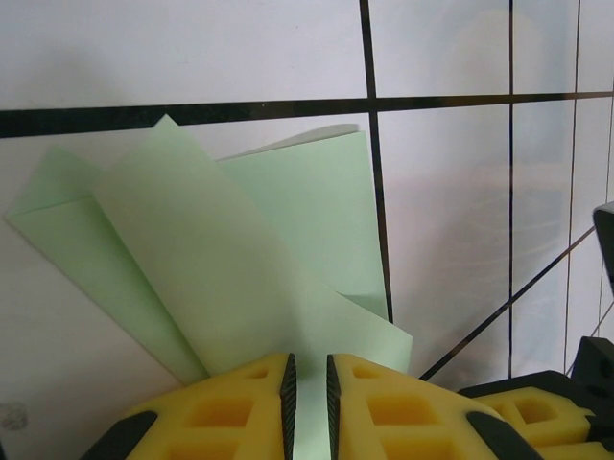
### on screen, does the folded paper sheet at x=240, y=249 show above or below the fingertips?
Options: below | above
above

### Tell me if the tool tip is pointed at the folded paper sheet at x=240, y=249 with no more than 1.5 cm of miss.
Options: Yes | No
No

